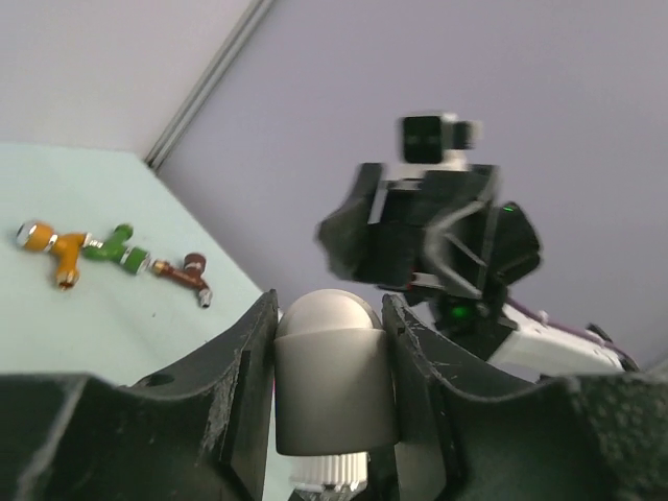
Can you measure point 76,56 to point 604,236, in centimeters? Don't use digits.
Ninety-three centimetres.

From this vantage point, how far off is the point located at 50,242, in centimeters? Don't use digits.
Fifty-four centimetres.

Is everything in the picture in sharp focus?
No, the dark equipment on the right looks blurry.

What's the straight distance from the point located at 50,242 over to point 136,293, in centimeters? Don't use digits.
Thirteen centimetres.

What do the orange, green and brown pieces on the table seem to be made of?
Probably plastic

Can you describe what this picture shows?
A dark gripper holds a pale, rounded object in front of a light table with orange, green and brown pipe-like fittings on it, while blurred dark robotic equipment appears on the right.

